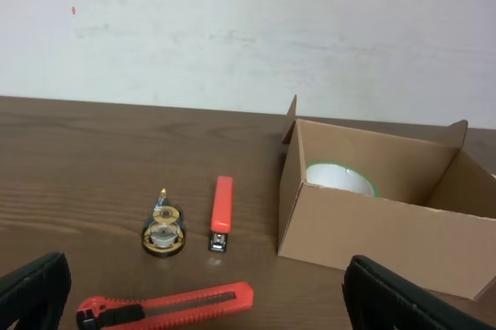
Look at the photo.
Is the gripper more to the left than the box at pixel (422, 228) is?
yes
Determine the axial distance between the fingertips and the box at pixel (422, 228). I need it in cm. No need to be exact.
It's 13 centimetres.
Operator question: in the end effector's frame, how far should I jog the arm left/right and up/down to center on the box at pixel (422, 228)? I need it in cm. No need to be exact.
The gripper should go 18 centimetres right and 9 centimetres down.
